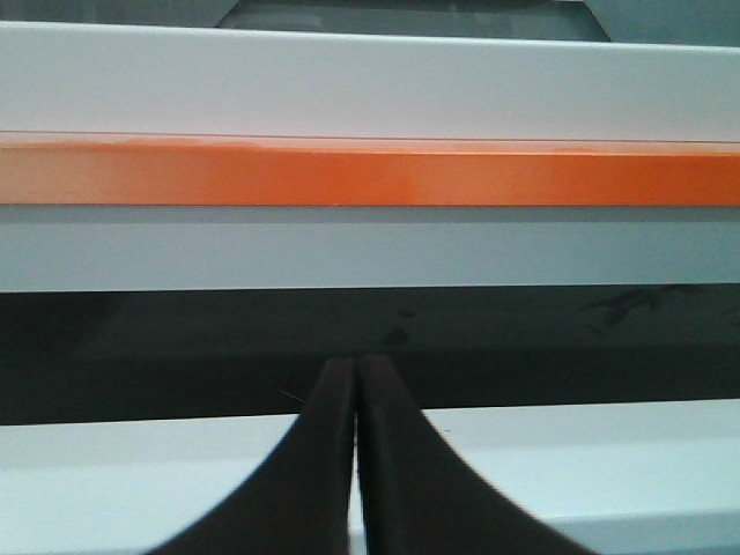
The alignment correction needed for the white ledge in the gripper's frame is nine centimetres to the left and nine centimetres down.
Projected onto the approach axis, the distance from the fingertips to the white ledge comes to eight centimetres.
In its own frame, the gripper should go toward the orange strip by one centimetre to the right and two centimetres up.
